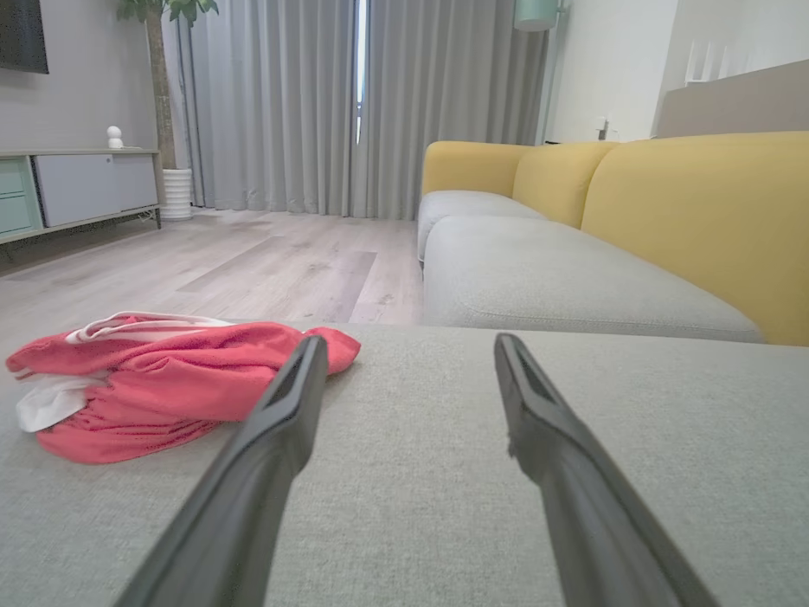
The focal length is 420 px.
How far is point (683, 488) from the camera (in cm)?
26.4
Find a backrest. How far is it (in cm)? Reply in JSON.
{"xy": [802, 222], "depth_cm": 70.4}
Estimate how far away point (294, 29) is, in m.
3.305
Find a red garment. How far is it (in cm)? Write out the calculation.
Position in the image: (190, 378)
Endpoints: (182, 334), (188, 440)
Size in the image = √((188 - 182)² + (440 - 334)²) = 106 px
Real size ≈ 7.1 cm
Depth = focal length · real size / size in the image = 420 · 7.1 / 106 = 28.1 cm
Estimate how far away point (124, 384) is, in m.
0.269
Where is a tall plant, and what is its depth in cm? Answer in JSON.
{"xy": [149, 6], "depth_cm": 264.2}
